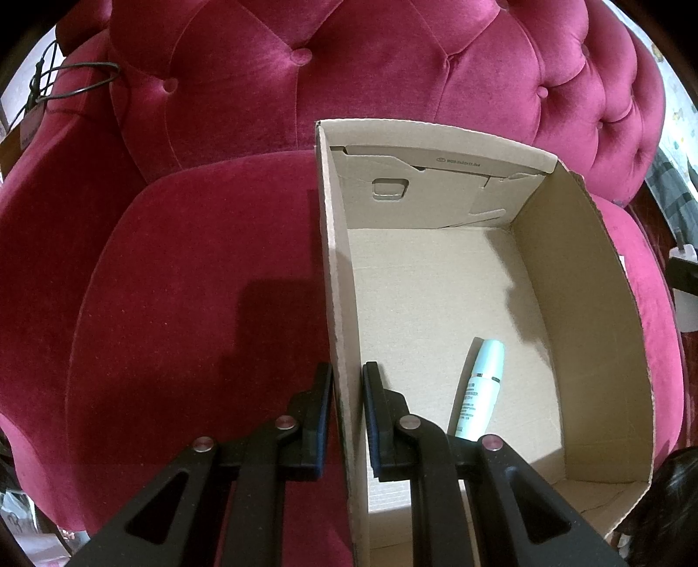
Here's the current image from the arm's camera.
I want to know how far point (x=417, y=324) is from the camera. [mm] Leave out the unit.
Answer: 215
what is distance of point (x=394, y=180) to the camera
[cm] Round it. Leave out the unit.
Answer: 20
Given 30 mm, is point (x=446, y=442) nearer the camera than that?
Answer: no
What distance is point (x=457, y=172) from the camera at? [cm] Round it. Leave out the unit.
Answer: 19
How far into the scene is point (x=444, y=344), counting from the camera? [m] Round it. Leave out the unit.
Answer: 0.21
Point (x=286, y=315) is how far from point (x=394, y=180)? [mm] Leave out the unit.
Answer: 141
